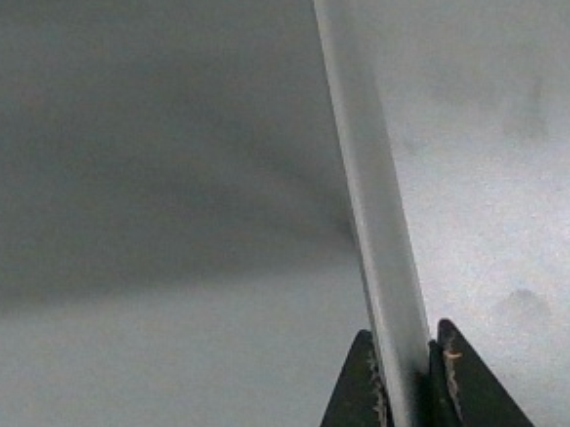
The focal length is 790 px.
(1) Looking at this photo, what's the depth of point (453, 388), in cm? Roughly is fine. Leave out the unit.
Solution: 8
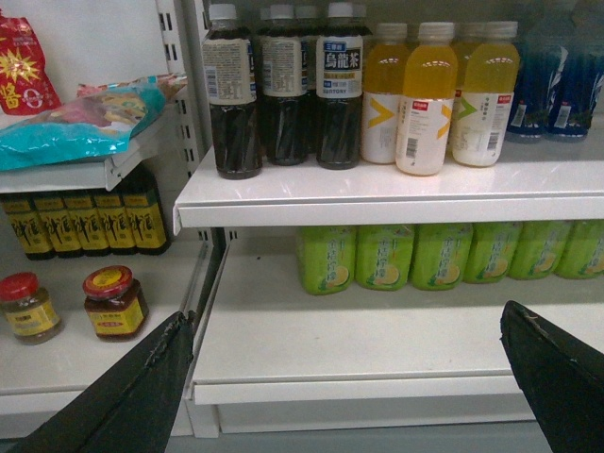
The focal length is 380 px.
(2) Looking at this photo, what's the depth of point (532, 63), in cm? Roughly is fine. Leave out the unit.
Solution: 60
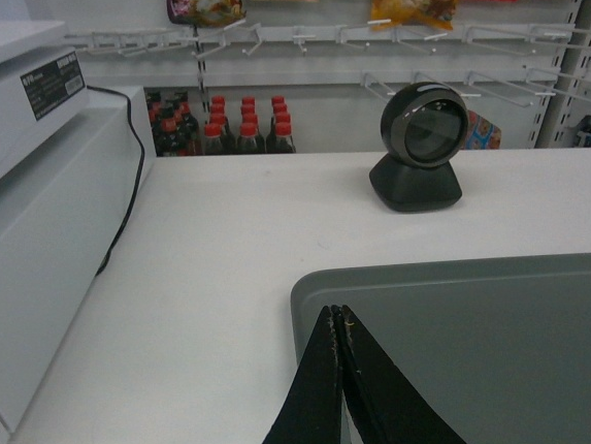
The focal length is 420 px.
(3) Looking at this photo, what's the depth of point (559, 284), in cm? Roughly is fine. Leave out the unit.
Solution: 36
